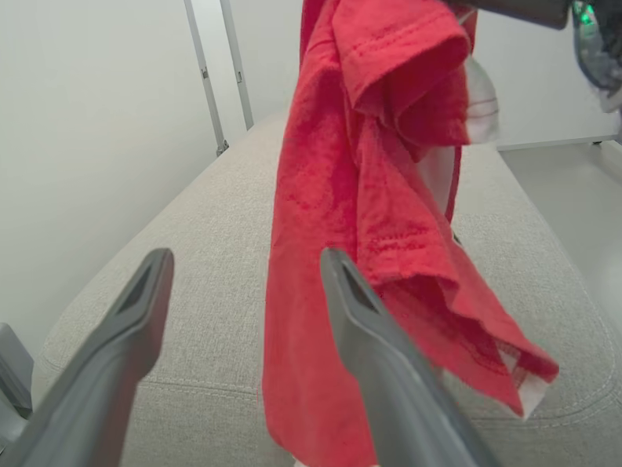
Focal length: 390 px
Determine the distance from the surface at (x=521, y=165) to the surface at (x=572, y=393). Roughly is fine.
119 cm
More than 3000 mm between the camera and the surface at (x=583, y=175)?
nope
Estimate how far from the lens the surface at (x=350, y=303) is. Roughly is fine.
9 cm
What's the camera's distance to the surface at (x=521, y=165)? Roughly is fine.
130 cm
